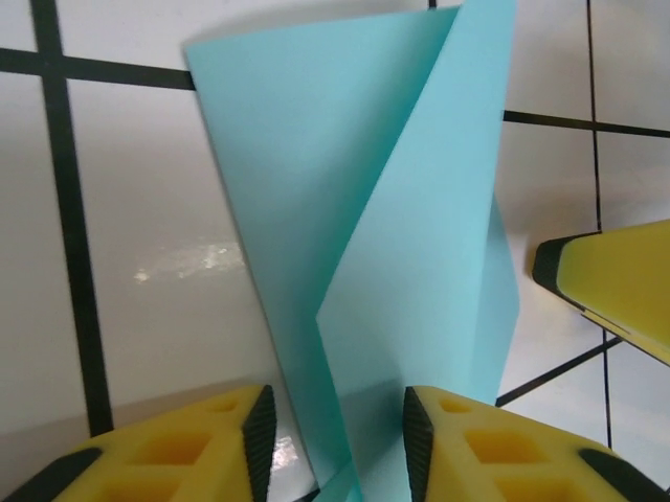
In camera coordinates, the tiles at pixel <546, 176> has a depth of 16.1 cm.
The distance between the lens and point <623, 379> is 20.1 cm.
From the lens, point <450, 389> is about 11.9 cm away.
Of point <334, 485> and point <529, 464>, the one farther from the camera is point <334, 485>.
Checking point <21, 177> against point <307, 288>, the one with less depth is point <21, 177>.
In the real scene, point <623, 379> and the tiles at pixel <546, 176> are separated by 11.6 cm, point to point.
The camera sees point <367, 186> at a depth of 11.1 cm.
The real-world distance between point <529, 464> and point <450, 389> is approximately 5.9 cm.
